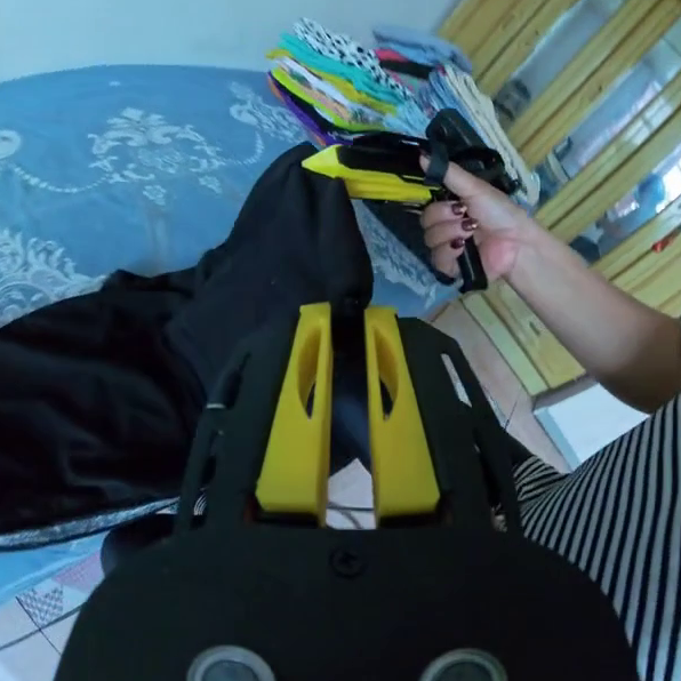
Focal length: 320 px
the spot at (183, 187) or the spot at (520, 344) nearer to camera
The spot at (183, 187).

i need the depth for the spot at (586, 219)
1616 millimeters.

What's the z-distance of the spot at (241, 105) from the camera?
987 millimeters.

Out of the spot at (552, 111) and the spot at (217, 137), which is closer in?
The spot at (217, 137).

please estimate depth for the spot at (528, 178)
746 millimeters.

